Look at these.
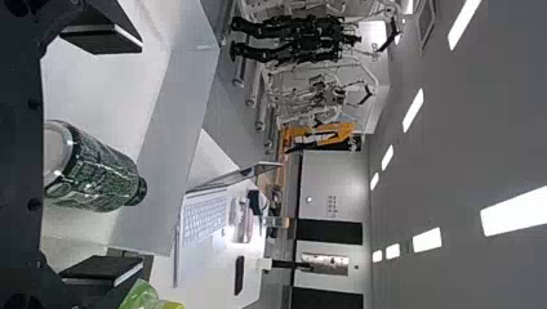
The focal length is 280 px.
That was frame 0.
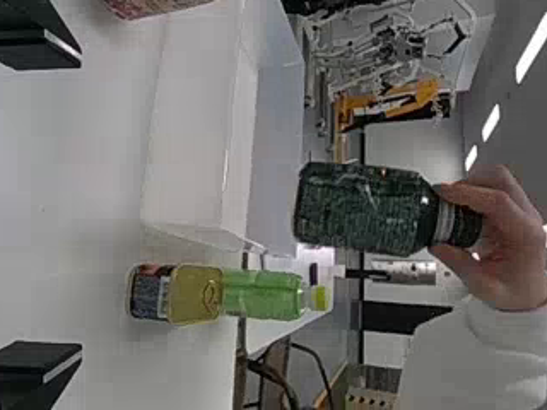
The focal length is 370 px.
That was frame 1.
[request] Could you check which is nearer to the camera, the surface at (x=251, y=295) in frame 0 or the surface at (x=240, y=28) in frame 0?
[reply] The surface at (x=251, y=295) in frame 0 is closest.
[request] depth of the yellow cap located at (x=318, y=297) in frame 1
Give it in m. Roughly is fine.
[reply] It's 0.4 m away.
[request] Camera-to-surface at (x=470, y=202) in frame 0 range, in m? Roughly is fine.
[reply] Looks like 3.1 m.
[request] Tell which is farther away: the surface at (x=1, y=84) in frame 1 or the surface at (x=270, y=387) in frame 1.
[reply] The more distant is the surface at (x=270, y=387) in frame 1.
